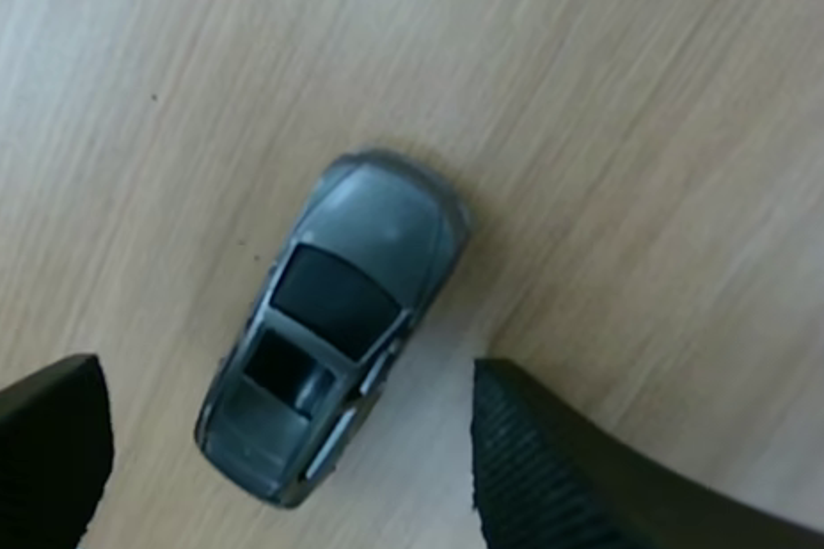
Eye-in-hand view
Edge to edge, the car near x=380, y=231 spans 22mm.
In camera coordinates, the car near x=380, y=231 has a depth of 95mm.
